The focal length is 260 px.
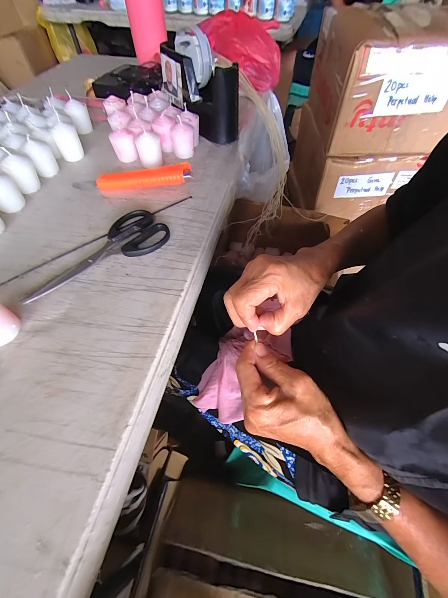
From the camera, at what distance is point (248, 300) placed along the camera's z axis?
23.4cm

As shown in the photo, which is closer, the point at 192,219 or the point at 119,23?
the point at 192,219

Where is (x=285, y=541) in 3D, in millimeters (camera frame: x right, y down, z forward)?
(125, 491, 511)

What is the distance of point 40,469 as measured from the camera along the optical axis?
0.612ft

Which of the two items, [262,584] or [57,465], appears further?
[262,584]

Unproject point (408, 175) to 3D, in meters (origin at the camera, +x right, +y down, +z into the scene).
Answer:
(0.509, -0.339, 0.706)

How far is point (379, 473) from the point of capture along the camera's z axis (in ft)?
0.685

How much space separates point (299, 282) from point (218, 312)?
254 mm

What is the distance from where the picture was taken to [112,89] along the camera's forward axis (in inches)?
22.23

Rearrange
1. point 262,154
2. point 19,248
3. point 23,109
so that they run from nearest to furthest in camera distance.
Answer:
point 19,248 < point 23,109 < point 262,154

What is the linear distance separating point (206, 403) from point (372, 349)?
22.3 cm

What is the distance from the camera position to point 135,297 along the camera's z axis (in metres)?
0.278

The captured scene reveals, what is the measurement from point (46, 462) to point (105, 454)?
42mm

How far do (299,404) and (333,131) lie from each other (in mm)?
671

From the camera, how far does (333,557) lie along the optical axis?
0.494 metres

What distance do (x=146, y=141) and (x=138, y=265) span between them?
0.736ft

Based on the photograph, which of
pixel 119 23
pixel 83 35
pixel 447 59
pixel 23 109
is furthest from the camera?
pixel 83 35

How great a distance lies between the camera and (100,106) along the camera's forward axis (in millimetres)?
529

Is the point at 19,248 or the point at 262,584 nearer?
the point at 19,248

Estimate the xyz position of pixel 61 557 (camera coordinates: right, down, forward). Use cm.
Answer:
(-10.2, 16.2, 15.9)

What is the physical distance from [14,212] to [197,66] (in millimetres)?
377

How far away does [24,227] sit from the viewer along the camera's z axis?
0.341 m

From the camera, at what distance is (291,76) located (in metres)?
1.368
